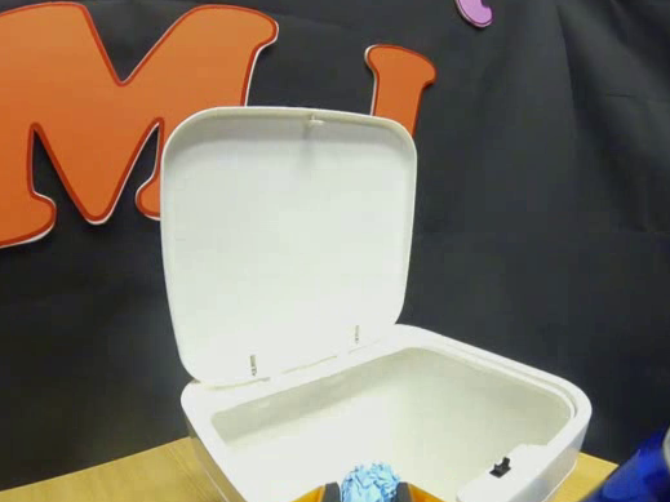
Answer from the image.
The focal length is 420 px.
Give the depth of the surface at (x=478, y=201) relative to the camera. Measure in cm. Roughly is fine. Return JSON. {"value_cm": 77}
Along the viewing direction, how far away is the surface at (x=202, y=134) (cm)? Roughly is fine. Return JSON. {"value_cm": 22}
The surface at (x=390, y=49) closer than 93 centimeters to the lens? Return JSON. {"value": true}
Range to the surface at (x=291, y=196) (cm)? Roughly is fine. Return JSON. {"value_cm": 26}
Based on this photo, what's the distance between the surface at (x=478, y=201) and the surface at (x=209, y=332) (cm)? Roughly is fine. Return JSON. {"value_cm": 65}
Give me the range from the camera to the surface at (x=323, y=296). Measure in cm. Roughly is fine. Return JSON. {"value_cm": 29}
